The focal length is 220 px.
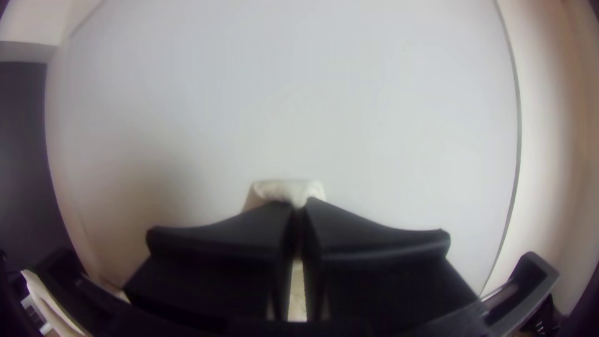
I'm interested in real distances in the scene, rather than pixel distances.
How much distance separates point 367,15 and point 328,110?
9.05 inches

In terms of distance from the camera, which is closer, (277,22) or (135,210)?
(277,22)

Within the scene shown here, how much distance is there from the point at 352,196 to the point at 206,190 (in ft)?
1.095

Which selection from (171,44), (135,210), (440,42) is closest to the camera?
(440,42)

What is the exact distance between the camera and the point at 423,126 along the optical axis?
1.324 feet

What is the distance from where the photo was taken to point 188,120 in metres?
0.449

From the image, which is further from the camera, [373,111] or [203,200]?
[203,200]

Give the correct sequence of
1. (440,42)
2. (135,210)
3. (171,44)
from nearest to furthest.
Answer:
(440,42) → (171,44) → (135,210)

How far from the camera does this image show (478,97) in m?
0.378

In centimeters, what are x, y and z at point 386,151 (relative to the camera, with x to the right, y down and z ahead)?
(17.8, 1.7, 41.8)

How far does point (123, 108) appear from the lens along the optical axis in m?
0.471

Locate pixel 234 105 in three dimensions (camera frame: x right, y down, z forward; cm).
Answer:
(-13.7, -7.9, 43.4)

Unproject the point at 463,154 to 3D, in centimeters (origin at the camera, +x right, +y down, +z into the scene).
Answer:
(38.7, 2.7, 40.0)

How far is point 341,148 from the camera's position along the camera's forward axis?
1.396ft

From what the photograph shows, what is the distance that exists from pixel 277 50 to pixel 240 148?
0.716ft

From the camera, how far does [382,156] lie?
42.0 centimetres

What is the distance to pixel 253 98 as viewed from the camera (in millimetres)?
428

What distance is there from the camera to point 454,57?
374mm

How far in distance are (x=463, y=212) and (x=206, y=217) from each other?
0.661 metres

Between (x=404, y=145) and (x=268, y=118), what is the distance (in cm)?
28.7

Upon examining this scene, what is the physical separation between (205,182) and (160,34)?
414 mm

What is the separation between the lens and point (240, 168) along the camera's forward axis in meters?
0.450
